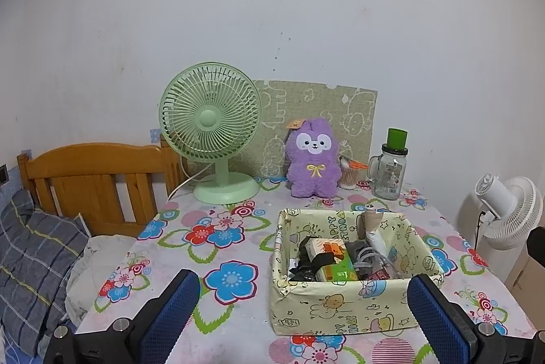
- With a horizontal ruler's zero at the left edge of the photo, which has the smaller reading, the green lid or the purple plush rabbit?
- The purple plush rabbit
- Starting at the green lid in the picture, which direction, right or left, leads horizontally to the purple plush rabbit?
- Left
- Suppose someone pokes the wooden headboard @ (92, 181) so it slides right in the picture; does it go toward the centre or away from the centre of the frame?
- Toward the centre
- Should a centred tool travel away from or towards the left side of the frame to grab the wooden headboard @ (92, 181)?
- Towards
